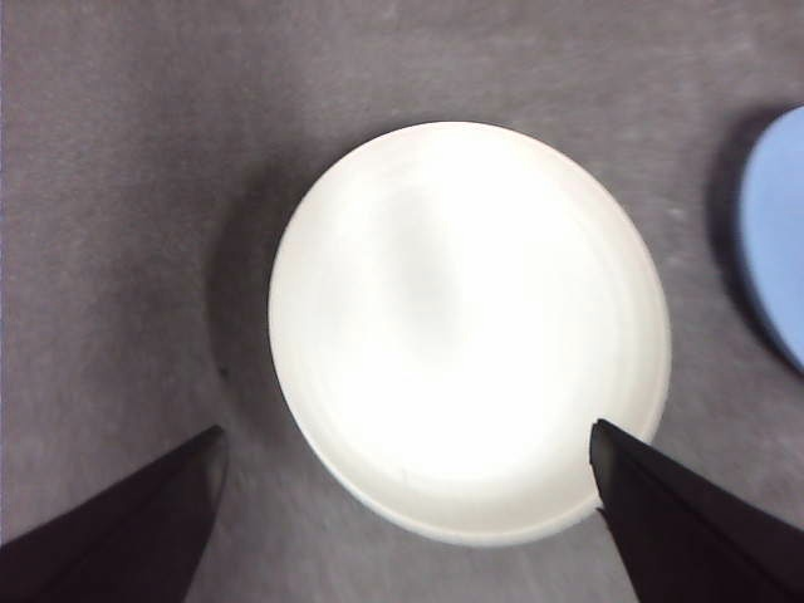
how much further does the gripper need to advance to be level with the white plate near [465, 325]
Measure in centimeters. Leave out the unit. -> 17.0
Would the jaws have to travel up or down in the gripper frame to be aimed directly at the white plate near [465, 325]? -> down
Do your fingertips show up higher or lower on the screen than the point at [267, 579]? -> higher
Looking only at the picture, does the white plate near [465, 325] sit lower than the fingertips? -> no
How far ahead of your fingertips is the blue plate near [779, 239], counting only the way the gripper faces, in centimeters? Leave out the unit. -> 24.1
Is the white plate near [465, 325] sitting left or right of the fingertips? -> right
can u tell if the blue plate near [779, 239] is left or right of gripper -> right
